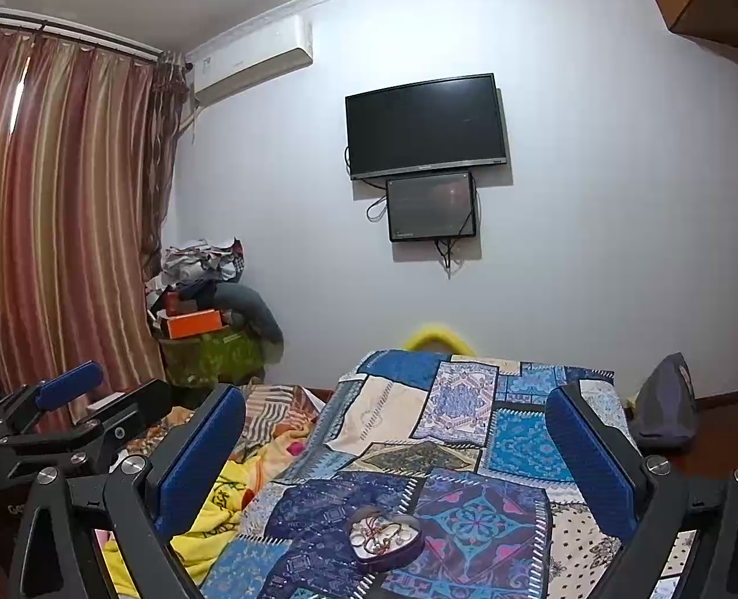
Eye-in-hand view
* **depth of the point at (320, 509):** 0.48 m
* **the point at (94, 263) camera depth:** 1.53 m
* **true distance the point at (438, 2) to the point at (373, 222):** 1.27 m
